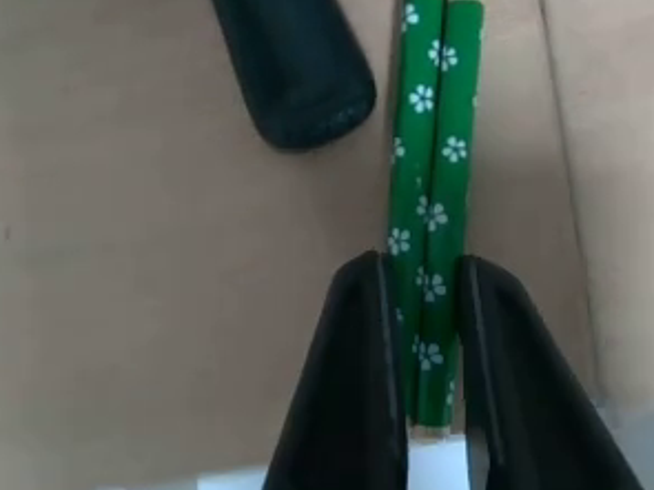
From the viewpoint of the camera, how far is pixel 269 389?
155 millimetres

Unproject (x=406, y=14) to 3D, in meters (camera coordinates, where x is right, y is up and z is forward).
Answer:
(0.017, 0.048, 0.154)

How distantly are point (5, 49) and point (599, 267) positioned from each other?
0.135 m

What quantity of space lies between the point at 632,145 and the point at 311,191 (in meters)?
0.068

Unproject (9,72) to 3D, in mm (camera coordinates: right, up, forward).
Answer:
(-68, 37, 164)

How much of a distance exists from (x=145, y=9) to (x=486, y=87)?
0.246ft

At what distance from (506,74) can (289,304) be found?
0.220 feet

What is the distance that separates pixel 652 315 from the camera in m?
0.146

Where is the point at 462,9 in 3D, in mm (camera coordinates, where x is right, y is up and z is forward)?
(28, 48, 152)

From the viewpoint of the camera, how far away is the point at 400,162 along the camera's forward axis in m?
0.153

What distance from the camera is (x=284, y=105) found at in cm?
14.8

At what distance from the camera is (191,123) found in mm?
160

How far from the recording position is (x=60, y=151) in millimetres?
162

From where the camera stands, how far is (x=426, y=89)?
153 millimetres

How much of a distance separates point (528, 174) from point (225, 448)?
0.287 ft

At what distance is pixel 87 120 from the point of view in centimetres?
16.2

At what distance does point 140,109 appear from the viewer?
16.1cm
